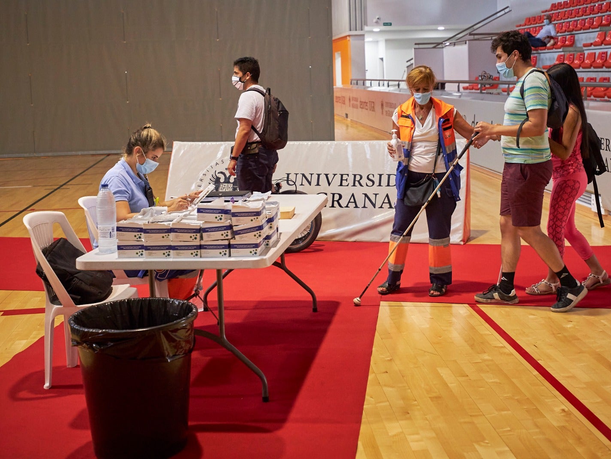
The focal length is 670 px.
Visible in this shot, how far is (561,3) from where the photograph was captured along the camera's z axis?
695 inches

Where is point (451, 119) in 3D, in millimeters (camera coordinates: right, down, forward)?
(899, -680, 4143)

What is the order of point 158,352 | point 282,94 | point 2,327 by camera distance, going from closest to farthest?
point 158,352 < point 2,327 < point 282,94

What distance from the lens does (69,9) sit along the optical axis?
42.7 ft

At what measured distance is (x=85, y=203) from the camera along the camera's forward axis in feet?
12.1

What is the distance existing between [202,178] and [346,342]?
3.03m

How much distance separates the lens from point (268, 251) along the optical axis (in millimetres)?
2890

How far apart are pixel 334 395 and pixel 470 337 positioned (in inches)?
39.5

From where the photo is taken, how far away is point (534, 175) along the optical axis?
12.4 feet

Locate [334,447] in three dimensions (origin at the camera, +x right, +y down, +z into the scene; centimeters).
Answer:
(11, 81, 252)

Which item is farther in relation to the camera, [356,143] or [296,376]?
[356,143]

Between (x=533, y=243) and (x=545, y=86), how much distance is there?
89cm

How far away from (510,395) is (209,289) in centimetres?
195

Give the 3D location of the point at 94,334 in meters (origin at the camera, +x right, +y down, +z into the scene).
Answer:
(-0.73, 0.36, 2.34)

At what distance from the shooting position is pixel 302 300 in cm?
436

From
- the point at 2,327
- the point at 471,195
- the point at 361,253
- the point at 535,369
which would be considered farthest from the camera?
the point at 471,195

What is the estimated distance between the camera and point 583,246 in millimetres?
4250

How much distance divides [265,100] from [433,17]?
71.1 ft

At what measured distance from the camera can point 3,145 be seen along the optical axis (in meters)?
13.5

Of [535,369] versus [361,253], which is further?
[361,253]

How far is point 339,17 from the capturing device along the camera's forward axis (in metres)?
28.7

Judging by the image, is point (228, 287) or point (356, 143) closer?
point (228, 287)

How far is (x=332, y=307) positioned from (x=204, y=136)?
9982mm
